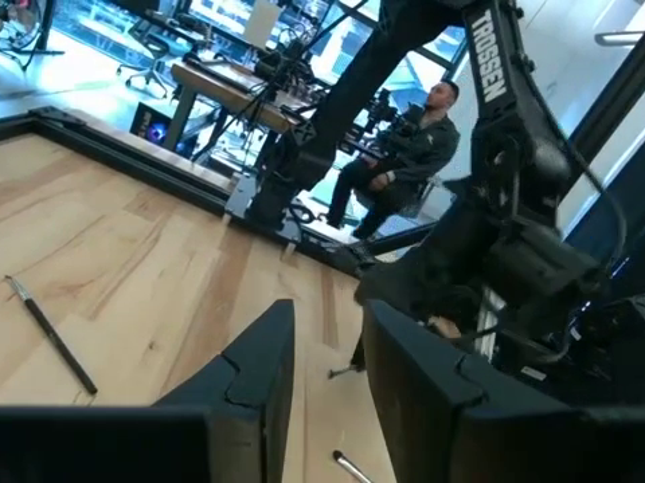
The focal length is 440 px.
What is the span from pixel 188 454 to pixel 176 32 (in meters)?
4.01

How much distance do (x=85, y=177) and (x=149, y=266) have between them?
19.9 cm

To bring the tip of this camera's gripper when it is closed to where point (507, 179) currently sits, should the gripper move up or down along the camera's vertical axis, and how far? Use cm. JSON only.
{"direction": "up", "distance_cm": 6.9}

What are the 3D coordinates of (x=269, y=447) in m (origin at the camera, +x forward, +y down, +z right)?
(0.065, 0.031, -0.008)

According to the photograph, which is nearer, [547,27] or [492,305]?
[492,305]

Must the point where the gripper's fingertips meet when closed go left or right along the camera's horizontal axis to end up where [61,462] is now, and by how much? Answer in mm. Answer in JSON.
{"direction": "left", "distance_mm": 24}

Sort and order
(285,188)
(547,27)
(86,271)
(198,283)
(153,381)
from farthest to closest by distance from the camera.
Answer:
(547,27) > (285,188) > (198,283) > (86,271) > (153,381)

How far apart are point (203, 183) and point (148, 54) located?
3543 mm

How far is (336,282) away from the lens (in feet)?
2.15

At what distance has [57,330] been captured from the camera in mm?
327

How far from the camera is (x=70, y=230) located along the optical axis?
446 millimetres

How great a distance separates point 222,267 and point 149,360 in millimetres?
196

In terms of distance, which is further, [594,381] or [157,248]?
[594,381]

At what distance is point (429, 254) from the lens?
1.252 feet

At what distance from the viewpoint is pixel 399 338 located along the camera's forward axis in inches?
3.29

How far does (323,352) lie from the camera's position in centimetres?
48.2

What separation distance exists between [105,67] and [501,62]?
412.8 cm

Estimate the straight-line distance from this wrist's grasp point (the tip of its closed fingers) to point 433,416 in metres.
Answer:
0.04

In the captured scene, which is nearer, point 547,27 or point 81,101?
point 81,101

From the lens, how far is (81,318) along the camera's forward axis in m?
0.35

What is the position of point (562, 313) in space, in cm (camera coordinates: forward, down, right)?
(33.7, 5.4, 17.9)

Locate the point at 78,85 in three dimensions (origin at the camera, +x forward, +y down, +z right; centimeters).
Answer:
(350.8, -131.7, -205.1)

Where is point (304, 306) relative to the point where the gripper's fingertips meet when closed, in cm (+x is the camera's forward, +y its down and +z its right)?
(44.1, 6.2, -2.6)

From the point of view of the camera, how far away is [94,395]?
0.971 feet

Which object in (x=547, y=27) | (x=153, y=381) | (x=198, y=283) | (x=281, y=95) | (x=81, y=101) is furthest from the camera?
(x=547, y=27)

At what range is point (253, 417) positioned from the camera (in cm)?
5.4

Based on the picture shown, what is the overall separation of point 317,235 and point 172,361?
397mm
